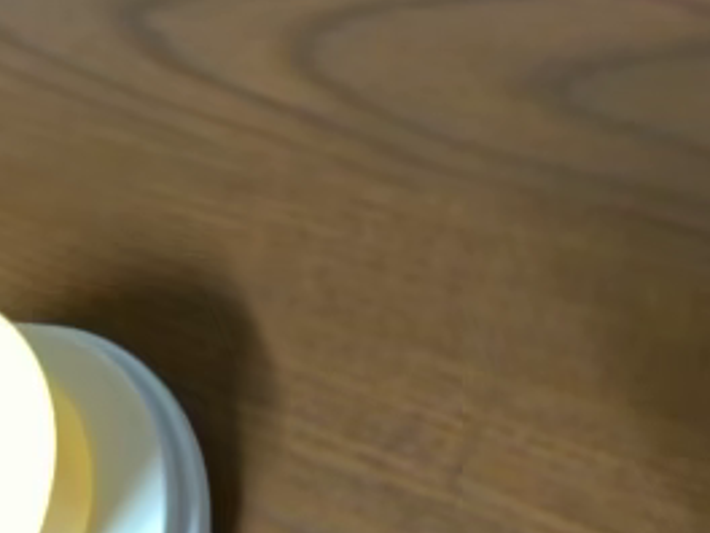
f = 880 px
[request] Which is closer to the camera if you compare the spot at <127, 152> and the spot at <544, 423>?
A) the spot at <544, 423>
B) the spot at <127, 152>
[reply] A
[request] I want to know how far the spot at <611, 308> is from the spot at <493, 458>.
A) 0.066 meters
B) 0.034 meters
[reply] A
[request] Who is nearer to the camera, the spot at <44, 52> or the spot at <625, 219>?
A) the spot at <44, 52>
B) the spot at <625, 219>
[reply] B
[request] How far from the camera would you say the spot at <87, 531> is?
A) 0.529 meters
B) 0.265 meters
C) 1.056 meters
D) 2.108 meters
[reply] B
[request] depth from camera for the spot at <493, 458>
A) 0.292 meters
B) 0.522 meters
[reply] A
[request] What is the direct line distance between the spot at <544, 423> and the spot at <44, 52>?
A) 0.532 meters
B) 0.291 meters
[reply] B
